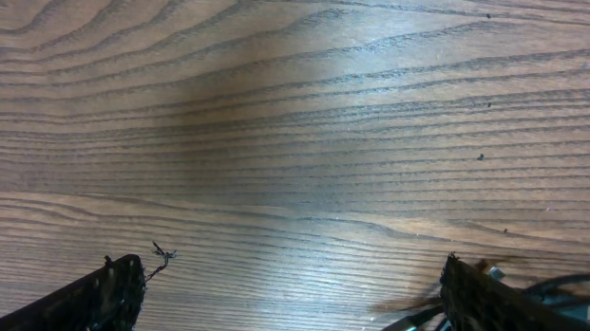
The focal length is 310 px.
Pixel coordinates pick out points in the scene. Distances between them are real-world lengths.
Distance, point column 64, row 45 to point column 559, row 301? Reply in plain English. The distance separating point column 64, row 45 and point column 559, row 301 is roughly 36.0 centimetres.
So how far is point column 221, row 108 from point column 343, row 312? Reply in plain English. Between point column 221, row 108 and point column 343, row 312, the distance is 16.7 centimetres.
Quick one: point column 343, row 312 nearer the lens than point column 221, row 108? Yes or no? No
